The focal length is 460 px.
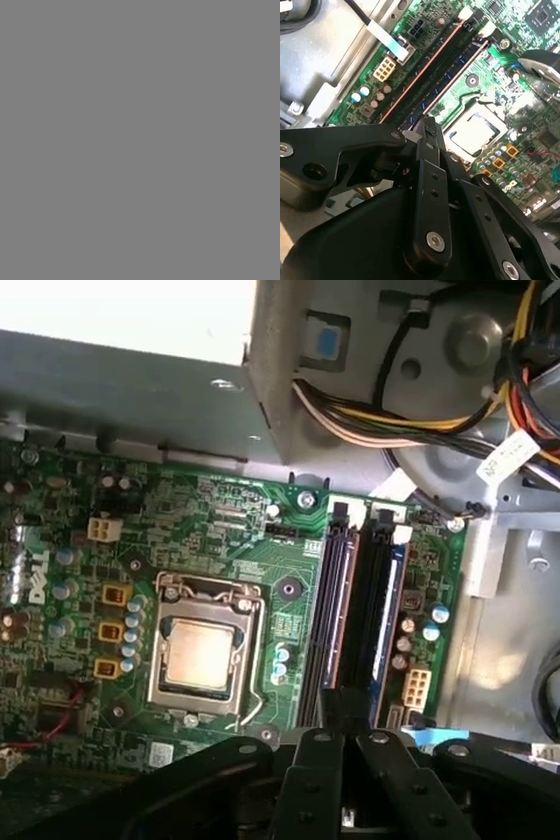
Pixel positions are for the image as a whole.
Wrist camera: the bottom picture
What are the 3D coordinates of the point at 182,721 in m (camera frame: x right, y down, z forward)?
(-0.049, 0.081, 0.233)

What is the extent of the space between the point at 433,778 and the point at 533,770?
23 mm

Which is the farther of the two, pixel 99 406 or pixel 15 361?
pixel 99 406

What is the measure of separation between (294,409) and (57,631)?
0.154 metres

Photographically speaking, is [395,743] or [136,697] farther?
[136,697]

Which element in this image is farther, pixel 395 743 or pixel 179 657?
pixel 179 657

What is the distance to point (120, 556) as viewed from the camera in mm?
226

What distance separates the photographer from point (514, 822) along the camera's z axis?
9.2 cm

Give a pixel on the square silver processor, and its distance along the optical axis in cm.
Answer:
(197, 657), 22.3 cm

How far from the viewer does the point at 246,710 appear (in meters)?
0.230

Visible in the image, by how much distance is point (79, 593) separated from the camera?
229 millimetres

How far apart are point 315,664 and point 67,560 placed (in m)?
0.126

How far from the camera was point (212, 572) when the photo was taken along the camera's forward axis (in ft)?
0.737

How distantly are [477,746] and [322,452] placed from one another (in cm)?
15.5

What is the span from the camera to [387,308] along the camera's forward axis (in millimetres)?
218

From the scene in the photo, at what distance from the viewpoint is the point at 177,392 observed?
0.104 meters

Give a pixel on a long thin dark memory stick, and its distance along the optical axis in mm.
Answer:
[380, 613], 205 mm

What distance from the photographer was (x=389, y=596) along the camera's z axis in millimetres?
197

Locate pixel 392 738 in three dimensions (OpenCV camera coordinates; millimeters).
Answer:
(30, 47, 121)
